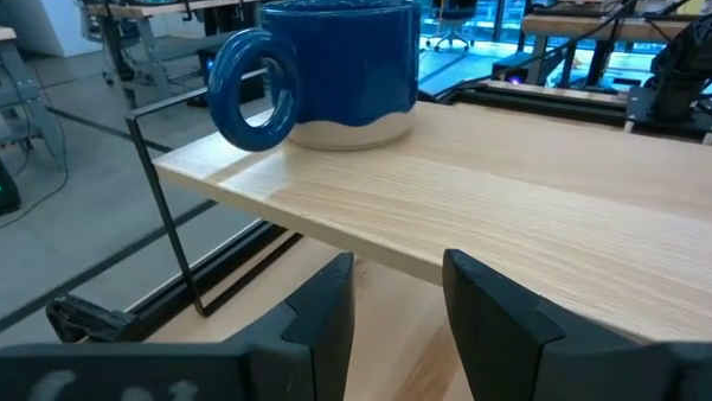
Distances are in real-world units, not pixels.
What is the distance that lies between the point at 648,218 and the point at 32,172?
3124 mm

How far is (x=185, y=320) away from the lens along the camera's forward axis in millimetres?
333

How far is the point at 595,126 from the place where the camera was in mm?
681

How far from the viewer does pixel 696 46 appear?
0.55 meters

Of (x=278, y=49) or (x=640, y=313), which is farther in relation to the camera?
(x=278, y=49)

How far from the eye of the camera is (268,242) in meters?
0.41

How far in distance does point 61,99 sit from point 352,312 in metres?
4.50

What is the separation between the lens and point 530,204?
0.21 metres

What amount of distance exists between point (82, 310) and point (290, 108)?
242 millimetres

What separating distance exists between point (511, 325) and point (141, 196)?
7.932 feet

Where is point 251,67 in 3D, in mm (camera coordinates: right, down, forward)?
(-57, -73, 211)

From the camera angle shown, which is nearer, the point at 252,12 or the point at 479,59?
the point at 252,12

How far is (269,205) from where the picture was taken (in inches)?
8.47

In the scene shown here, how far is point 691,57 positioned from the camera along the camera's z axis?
0.56 meters

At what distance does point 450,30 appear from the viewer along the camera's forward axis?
3.83 meters

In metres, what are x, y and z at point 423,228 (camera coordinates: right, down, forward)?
(0.034, 0.014, 0.191)

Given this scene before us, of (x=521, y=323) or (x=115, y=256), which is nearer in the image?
(x=521, y=323)

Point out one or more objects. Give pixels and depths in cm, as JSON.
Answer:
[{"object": "blue mug", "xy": [335, 67], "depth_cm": 22.8}]
